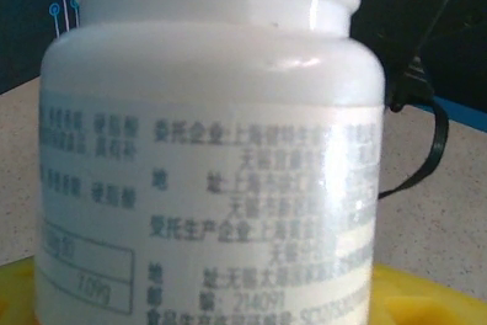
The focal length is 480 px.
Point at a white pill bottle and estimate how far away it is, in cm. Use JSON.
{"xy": [213, 100], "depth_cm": 4.7}
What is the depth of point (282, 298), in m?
0.049
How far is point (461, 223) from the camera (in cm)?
46.5
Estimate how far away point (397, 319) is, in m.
0.067
